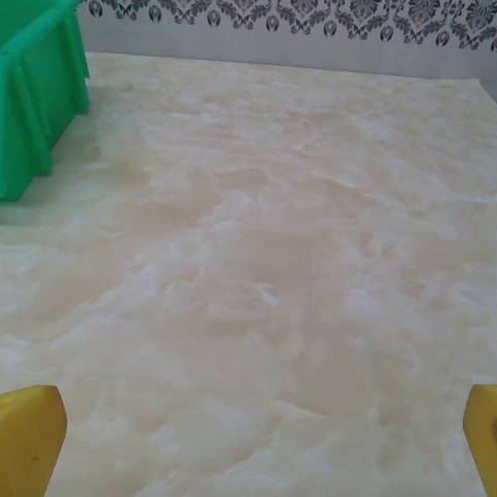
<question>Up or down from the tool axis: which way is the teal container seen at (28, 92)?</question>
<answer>up</answer>
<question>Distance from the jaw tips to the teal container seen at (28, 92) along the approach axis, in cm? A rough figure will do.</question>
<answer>18</answer>
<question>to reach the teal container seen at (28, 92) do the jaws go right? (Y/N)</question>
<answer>N</answer>
